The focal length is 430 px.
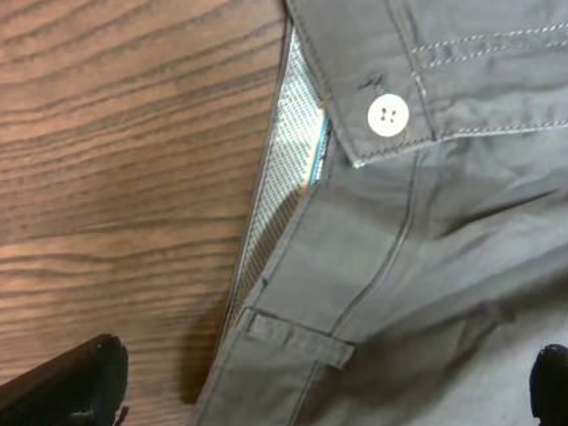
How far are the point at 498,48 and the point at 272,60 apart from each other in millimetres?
88

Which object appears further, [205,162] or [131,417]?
[131,417]

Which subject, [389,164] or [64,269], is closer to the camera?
[389,164]

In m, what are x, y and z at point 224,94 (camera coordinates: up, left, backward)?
(0.047, 0.023, -0.173)

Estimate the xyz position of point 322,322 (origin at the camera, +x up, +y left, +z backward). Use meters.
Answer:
(-0.042, -0.015, -0.167)

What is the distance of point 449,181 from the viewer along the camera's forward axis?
0.168m

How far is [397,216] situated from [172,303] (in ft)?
0.340

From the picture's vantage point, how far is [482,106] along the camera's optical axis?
6.18 inches

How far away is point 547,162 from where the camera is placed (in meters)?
0.162

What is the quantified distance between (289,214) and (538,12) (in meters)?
0.127

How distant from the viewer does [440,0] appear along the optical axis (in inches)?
6.26

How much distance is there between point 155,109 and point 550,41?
0.157 meters

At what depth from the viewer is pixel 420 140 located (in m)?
0.161

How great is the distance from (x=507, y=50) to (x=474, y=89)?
0.81 inches

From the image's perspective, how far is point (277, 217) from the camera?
0.183 meters

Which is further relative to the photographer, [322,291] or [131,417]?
[131,417]

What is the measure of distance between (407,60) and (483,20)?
34 millimetres

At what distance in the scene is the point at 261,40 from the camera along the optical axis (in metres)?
0.168

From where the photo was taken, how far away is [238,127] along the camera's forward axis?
17.5 centimetres

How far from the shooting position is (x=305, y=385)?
17.0 cm

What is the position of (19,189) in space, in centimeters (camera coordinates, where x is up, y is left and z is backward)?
(0.9, 10.5, -18.4)
